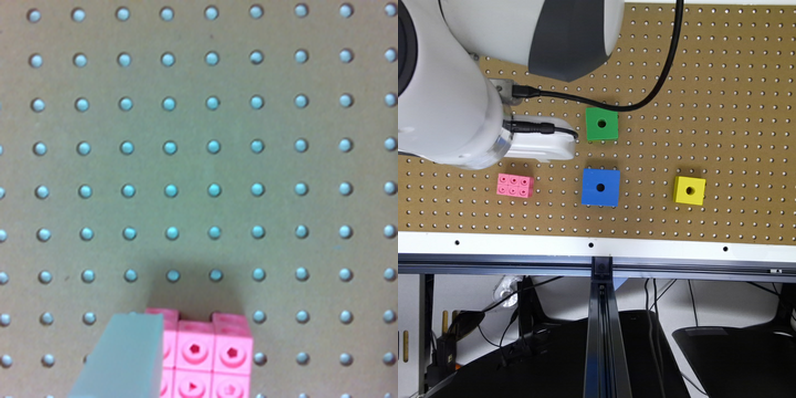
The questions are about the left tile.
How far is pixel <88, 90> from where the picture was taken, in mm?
About 285 mm.
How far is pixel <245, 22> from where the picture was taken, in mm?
About 284 mm.
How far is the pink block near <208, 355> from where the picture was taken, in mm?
About 258 mm.
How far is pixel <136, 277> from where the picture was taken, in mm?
About 293 mm.
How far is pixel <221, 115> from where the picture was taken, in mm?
About 287 mm.
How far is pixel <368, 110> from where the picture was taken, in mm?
About 288 mm.
